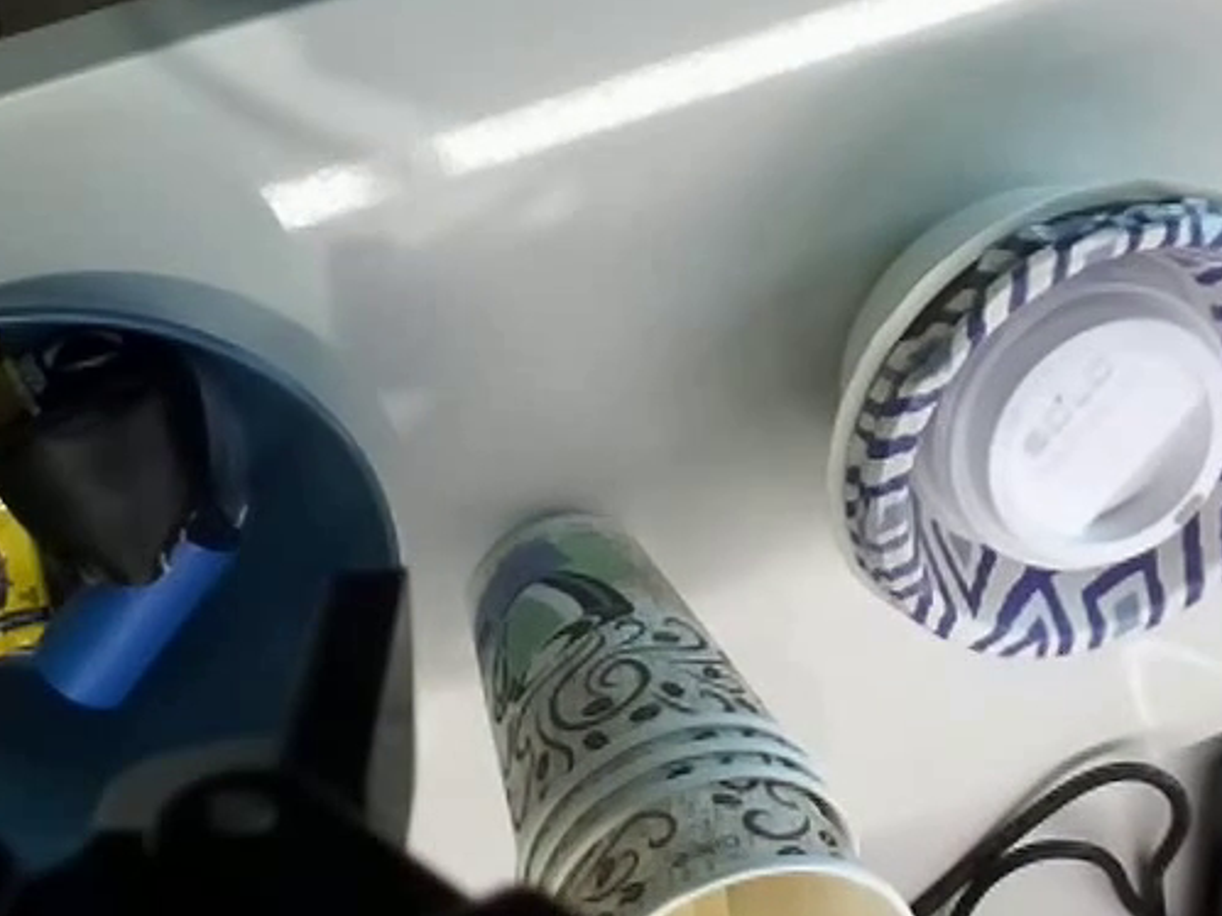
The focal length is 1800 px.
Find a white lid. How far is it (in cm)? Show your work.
Position in the image: (1093, 407)
Opposite edges: (949, 520), (1218, 341)
Size in the image = √((1218 − 949)² + (520 − 341)²) = 323 px
Actual size ≈ 9.0 cm
Distance = focal length × actual size ÷ size in the image = 1800 × 9.0 ÷ 323 = 50.2 cm
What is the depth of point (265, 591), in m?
0.506
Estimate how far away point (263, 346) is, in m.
0.494
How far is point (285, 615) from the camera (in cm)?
50.0
